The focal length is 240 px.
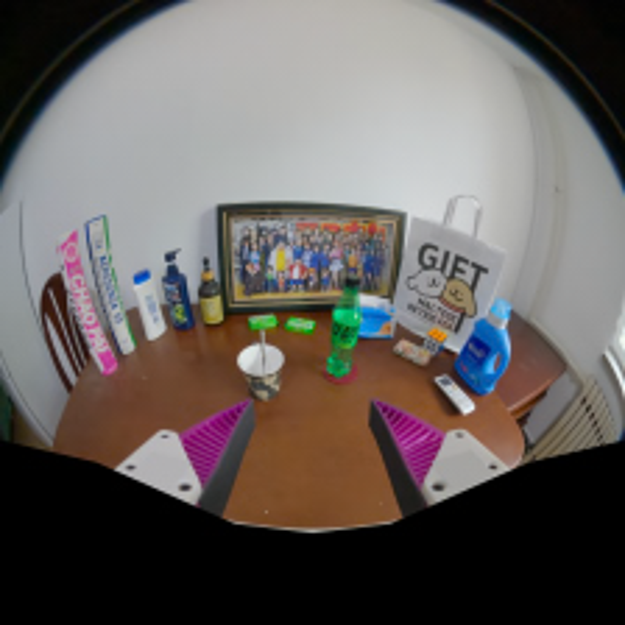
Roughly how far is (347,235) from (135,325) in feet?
2.586

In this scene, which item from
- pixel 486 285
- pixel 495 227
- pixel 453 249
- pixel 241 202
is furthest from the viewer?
pixel 495 227

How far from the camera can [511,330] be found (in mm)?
903

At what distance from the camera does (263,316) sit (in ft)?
2.445

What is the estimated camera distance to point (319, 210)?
70.3cm

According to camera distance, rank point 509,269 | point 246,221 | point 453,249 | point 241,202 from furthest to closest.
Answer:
point 509,269 → point 246,221 → point 241,202 → point 453,249

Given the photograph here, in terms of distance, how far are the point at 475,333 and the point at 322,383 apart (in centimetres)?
41.5

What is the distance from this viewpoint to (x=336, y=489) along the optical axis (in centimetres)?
33.2

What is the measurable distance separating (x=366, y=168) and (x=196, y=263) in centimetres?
66.0

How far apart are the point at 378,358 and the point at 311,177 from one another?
0.586 metres

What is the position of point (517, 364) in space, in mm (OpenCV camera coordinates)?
(817, 210, 690)

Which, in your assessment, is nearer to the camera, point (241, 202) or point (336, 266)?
point (241, 202)

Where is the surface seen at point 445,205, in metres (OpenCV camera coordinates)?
(0.535, -0.432, 0.815)

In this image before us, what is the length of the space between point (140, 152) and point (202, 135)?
0.224 m

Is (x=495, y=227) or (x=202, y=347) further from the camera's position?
(x=495, y=227)

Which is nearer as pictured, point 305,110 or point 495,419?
point 495,419

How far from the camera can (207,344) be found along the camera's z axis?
64.1cm

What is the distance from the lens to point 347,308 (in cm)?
48.4

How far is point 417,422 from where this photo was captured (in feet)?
0.371

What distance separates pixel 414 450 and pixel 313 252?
28.29 inches

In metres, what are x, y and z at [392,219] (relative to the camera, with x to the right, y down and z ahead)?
(0.269, -0.315, 0.759)

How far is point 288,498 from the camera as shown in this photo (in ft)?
1.028

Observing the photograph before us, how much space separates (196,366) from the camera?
22.07 inches
